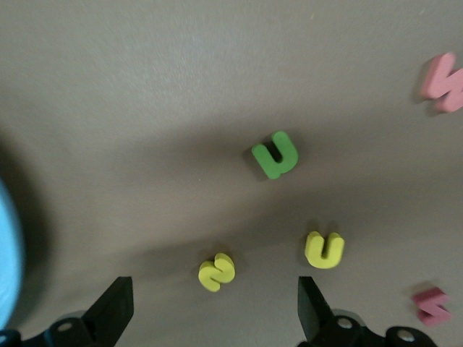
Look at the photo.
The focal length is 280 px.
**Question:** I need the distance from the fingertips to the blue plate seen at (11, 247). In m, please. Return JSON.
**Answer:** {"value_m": 0.114}

